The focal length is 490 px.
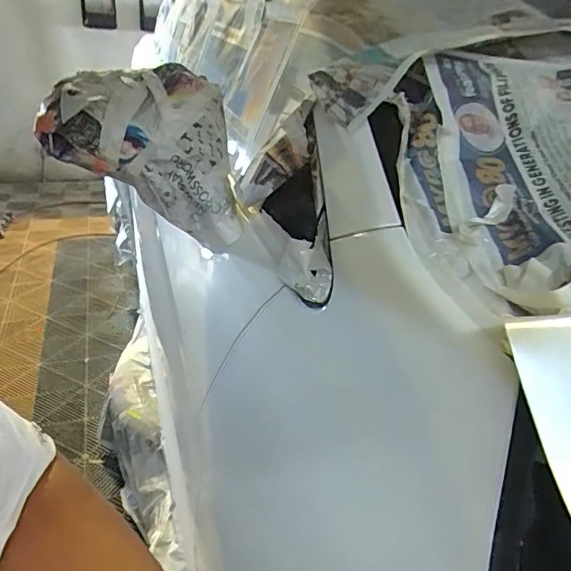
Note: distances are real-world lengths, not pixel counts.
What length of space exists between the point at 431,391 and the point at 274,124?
460mm

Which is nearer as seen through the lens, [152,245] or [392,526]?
[392,526]

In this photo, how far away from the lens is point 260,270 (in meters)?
0.610

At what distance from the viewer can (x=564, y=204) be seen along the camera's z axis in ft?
1.492

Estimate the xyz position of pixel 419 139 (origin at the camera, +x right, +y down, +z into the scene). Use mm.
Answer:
(137, -149, 504)

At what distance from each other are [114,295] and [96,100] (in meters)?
2.156

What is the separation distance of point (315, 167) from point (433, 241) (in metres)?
0.218

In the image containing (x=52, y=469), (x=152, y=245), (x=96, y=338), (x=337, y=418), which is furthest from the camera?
(x=96, y=338)

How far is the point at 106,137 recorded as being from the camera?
0.652 metres

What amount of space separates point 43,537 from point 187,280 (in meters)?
0.500

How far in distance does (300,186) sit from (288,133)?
0.066 meters

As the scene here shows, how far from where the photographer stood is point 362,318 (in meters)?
0.462

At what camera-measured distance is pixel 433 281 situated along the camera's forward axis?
16.02 inches

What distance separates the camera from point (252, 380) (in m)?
0.529

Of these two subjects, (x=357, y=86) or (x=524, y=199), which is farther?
(x=357, y=86)

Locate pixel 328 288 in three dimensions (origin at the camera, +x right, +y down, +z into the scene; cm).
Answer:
(4.3, 0.3, 49.8)

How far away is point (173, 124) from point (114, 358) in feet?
5.770

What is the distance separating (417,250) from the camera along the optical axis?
43.9cm

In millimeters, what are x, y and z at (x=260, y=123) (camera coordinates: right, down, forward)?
(-39, -252, 764)

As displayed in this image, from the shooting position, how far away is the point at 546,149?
0.500m

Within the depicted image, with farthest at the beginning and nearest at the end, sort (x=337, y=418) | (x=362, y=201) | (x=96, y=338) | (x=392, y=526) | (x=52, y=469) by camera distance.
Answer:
(x=96, y=338), (x=362, y=201), (x=337, y=418), (x=392, y=526), (x=52, y=469)

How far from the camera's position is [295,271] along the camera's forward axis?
0.545 meters

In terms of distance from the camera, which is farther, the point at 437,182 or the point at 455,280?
the point at 437,182
